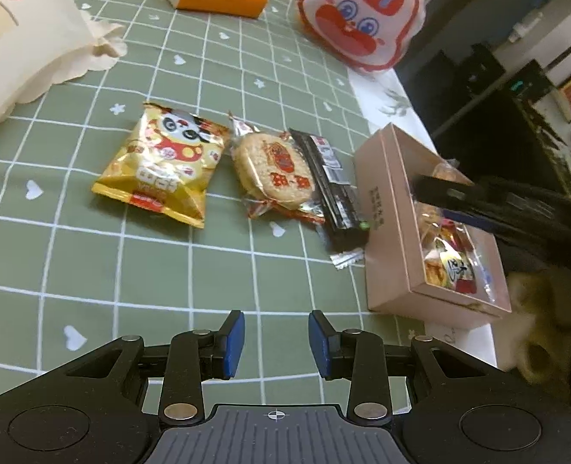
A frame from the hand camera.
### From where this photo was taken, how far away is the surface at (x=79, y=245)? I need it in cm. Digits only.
18.3

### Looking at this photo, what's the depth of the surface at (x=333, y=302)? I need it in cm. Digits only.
27.1

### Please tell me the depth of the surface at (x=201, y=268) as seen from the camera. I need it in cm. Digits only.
22.4

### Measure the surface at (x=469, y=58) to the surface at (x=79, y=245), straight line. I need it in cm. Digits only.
263.2

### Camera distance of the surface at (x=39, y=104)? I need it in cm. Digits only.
20.3

